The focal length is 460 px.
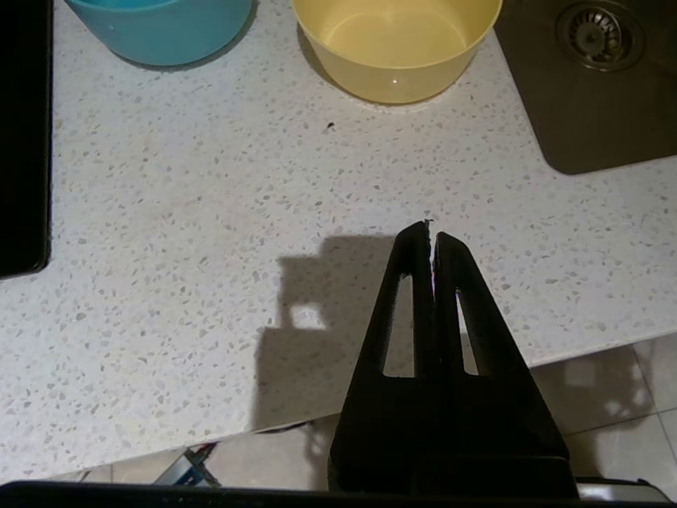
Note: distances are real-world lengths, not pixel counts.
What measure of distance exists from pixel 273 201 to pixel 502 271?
13.6cm

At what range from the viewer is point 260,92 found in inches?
11.74

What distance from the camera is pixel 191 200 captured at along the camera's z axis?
274 mm

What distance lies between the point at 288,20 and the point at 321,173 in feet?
0.402

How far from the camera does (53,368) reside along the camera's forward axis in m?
0.245

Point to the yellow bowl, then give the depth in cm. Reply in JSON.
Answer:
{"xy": [395, 43], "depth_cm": 31.1}

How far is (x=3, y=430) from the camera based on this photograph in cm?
23.6

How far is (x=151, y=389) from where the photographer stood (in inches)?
9.39

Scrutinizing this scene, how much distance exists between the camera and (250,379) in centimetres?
23.7

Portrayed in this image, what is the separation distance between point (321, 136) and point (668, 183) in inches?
8.40

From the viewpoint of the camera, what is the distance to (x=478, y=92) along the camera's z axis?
11.35 inches

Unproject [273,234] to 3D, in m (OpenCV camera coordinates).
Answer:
(-0.036, -0.011, 0.263)

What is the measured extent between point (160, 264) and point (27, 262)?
6.9 centimetres

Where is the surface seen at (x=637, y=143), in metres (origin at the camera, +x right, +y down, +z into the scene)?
(0.184, -0.068, 0.265)

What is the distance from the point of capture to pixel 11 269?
0.260 meters
